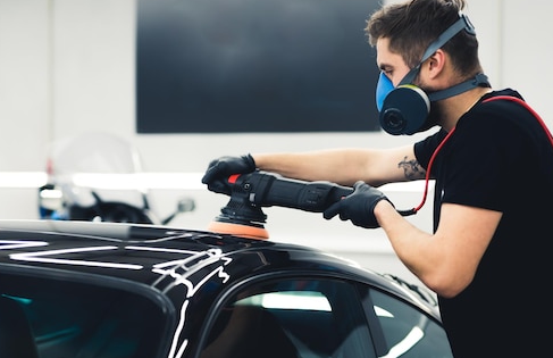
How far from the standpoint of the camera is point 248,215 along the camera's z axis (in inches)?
77.0

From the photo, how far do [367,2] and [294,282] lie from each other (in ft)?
16.3

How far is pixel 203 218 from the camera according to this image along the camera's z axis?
6.71 meters

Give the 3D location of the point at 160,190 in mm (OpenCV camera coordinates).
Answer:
(-1060, 104, 6875)

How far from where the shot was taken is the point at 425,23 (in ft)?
5.84

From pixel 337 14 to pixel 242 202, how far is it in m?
4.67

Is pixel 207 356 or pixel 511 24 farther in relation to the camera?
pixel 511 24

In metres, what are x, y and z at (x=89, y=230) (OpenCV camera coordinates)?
(-0.45, 0.12, 1.82)

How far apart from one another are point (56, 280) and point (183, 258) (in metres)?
0.25

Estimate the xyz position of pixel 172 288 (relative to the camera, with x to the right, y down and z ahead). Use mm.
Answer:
(-193, 201, 1389)

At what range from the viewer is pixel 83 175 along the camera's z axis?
14.6 feet

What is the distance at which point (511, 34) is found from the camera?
19.3ft

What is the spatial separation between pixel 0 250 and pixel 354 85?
16.6ft

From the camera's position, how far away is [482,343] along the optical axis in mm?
1694

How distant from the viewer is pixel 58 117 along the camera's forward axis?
7403 millimetres

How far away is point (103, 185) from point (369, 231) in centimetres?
255

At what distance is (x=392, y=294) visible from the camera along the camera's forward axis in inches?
81.0

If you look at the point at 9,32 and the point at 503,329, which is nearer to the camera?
the point at 503,329

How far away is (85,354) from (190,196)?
536 centimetres

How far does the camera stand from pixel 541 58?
5.80 meters

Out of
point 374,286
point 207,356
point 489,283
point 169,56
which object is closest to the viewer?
point 207,356

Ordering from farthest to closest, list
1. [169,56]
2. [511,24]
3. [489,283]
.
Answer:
1. [169,56]
2. [511,24]
3. [489,283]
